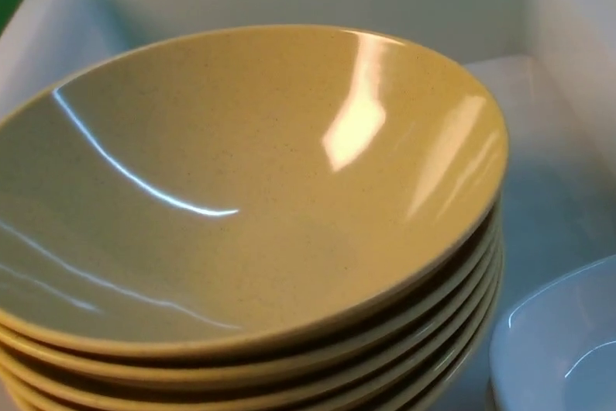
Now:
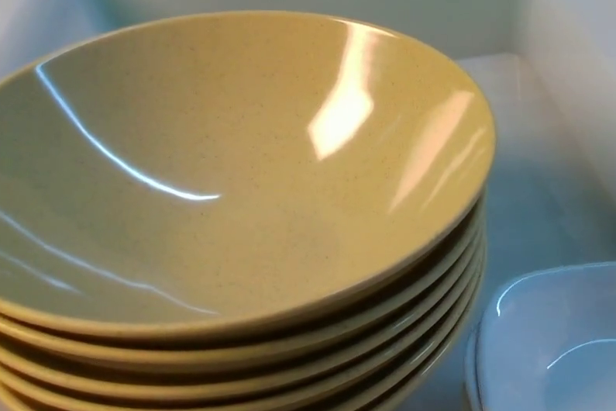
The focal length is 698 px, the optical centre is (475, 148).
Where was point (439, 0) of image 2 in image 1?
[448, 4]
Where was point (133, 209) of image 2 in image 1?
[154, 227]
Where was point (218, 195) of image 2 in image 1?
[236, 210]
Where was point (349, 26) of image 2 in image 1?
[359, 37]
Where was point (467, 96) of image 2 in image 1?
[479, 101]
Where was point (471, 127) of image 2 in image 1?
[483, 133]
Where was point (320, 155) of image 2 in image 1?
[335, 166]
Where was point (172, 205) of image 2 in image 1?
[192, 221]
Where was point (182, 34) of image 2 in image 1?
[195, 52]
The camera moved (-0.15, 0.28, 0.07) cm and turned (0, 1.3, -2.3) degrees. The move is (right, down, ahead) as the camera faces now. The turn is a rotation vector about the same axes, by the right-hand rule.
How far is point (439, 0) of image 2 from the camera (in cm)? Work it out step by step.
Same point in image 1: (448, 4)
Lens distortion: small
With the camera's turn undone = (448, 4) rotated by (0, -1.3, 2.3) degrees = (438, 3)
Disparity in y = 3 - 0 = 3 px, too small to triangulate
Estimated depth ≈ 59.2 cm
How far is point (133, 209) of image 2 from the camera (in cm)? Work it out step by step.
Same point in image 1: (154, 227)
Lens distortion: small
With the camera's turn undone = (154, 227) rotated by (0, -1.3, 2.3) degrees = (132, 214)
Disparity in y = 214 - 209 = 5 px, too small to triangulate
Estimated depth ≈ 34.1 cm
